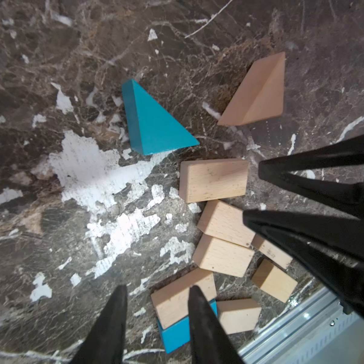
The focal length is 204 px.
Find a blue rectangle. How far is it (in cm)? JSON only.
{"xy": [175, 333], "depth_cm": 19.3}
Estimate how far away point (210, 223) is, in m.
0.175
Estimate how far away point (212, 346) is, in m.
0.064
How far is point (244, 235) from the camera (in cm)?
19.4
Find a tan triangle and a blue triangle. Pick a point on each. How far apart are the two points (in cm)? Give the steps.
Tan triangle: at (256, 94), depth: about 14.6 cm
Blue triangle: at (154, 126), depth: about 12.0 cm
Difference across the image: about 7.8 cm
Depth difference = 14.6 - 12.0 = 2.6 cm
Straight-line distance = sqrt(difference across the image^2 + depth difference^2) = sqrt(7.8^2 + 2.6^2) = 8.2 cm
